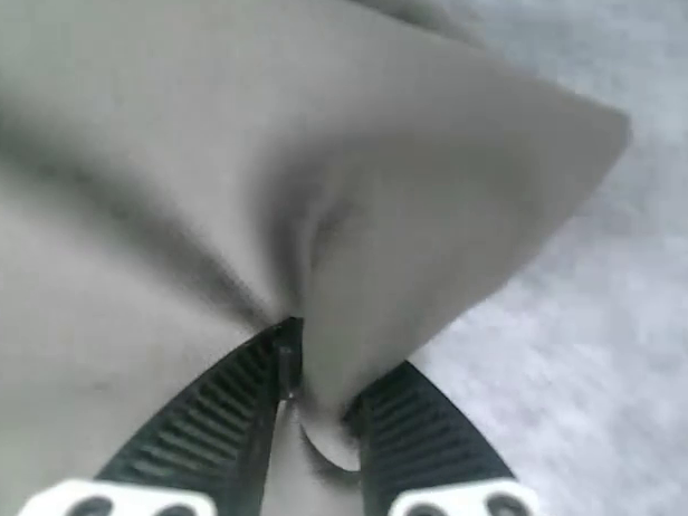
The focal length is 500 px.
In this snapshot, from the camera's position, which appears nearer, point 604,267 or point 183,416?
point 183,416

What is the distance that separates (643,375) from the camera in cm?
13.9

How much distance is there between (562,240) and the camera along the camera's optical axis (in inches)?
4.49

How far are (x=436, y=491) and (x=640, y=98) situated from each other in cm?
8.2

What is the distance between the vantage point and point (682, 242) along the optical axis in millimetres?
115

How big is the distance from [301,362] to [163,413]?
0.121 feet

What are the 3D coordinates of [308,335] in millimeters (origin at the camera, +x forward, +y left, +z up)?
(128, 9, -20)

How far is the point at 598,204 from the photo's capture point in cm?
11.0

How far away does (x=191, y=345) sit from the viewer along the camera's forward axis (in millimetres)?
139

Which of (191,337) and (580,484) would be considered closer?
(191,337)

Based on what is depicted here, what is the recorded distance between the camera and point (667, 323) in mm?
129

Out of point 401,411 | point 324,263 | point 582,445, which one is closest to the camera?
point 401,411

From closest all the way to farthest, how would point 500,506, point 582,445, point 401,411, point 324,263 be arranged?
point 500,506, point 401,411, point 324,263, point 582,445

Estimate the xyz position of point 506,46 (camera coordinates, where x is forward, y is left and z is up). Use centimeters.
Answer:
(9.3, -3.0, 3.9)

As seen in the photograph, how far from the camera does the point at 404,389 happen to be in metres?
0.107

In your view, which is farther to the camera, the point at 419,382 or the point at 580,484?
the point at 580,484

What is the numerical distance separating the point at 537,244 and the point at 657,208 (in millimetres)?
26

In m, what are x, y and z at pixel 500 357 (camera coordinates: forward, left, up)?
(0.136, -0.042, -0.027)

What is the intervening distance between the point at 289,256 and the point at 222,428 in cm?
4.5

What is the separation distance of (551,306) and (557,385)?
29 millimetres

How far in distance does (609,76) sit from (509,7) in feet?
0.079

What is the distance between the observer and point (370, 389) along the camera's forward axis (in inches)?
4.29

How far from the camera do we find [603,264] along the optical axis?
0.389ft
